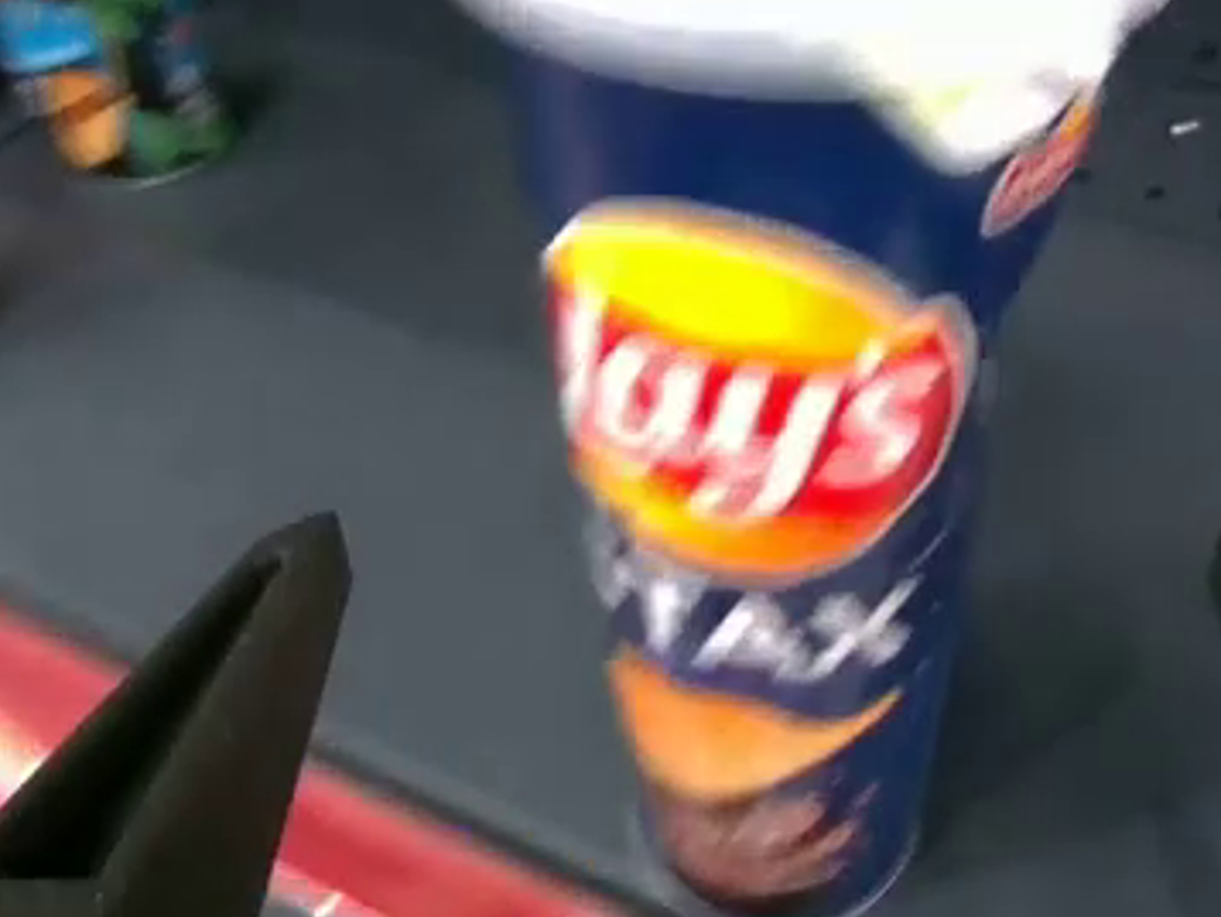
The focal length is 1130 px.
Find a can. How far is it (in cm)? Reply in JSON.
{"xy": [94, 42], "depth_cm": 38.1}
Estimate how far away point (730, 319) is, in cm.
10.1
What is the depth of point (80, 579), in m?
0.31
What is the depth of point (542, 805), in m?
0.27
